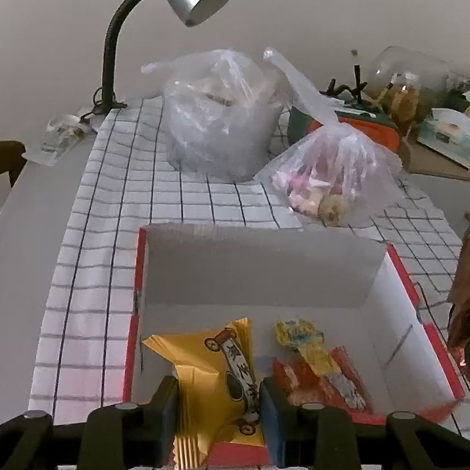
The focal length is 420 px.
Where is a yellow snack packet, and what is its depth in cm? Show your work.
Location: (212, 362)
Opposite edges: (196, 332), (217, 441)
Apparent span = sqrt((217 - 196)^2 + (441 - 332)^2) = 111 px
Actual span ≈ 4.0 cm
Depth = focal length * actual span / apparent span = 420 * 4.0 / 111 = 15.1 cm
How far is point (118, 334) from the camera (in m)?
0.441
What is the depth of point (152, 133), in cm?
79.5
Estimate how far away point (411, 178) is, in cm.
84.3
